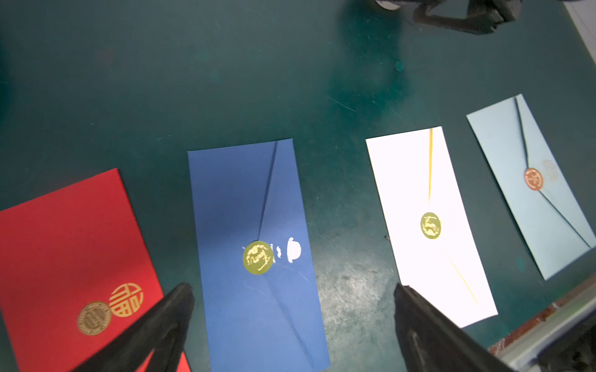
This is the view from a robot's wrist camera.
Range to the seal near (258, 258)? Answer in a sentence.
The depth at the seal near (258, 258) is 0.208 metres.
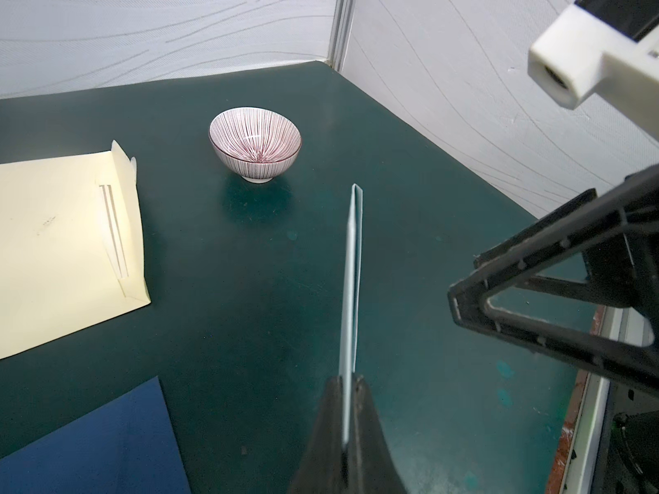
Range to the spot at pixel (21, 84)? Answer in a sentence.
The depth at the spot at pixel (21, 84) is 0.394 metres.
